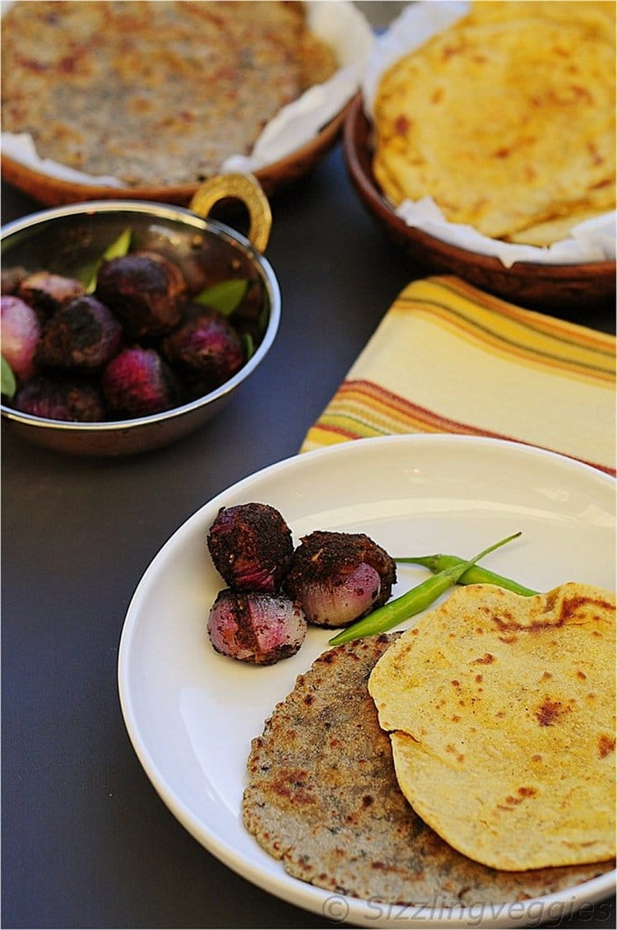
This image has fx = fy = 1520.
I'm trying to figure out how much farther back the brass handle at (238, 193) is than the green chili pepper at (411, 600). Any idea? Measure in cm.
12.6
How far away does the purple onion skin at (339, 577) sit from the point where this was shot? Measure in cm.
50.9
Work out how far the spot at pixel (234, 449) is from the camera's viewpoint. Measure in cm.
61.1
